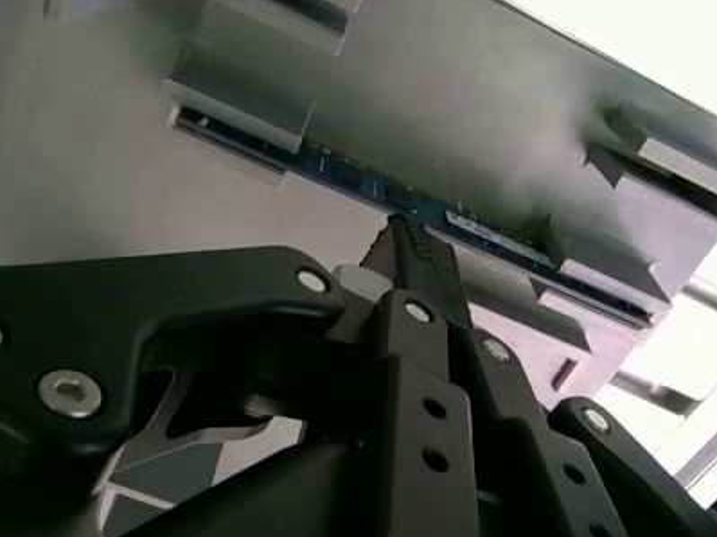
**What is the Euclidean distance between the spot at 306,38 and the spot at 615,410? In centimetres, please. Tell me briefly.**
I'd say 16.5 cm.

**Let me know the depth of the spot at 304,178. In centimetres, please. Tell me briefly.**
The depth is 17.5 cm.

**Distance of the spot at 507,101 from the lens? In centimetres, please. Tell me briefly.**
19.3 cm or so.

**I wonder if the spot at 505,354 is further away from the camera than the spot at 26,255. True or false?**
False.

**Please report the distance between the lens and the spot at 306,38. In centimetres, please. Tell me briefly.**
I'd estimate 16.4 cm.

**Please tell me the depth of the spot at 252,157 as seen from the camera. In centimetres, please. Tell me briefly.**
17.7 cm, roughly.

